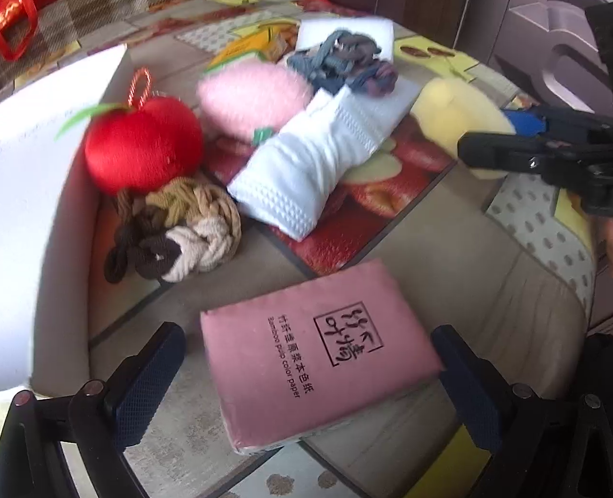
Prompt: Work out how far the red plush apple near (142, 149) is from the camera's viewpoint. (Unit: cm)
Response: 11.8 centimetres

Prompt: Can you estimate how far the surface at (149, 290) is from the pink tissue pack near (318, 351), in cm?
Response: 8.7 centimetres

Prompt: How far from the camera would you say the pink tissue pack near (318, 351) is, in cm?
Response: 8.9 centimetres

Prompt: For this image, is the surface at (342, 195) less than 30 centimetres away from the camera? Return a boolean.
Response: true

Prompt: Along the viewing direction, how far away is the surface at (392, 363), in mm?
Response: 87 millimetres

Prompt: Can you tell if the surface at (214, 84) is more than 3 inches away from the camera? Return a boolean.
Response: true

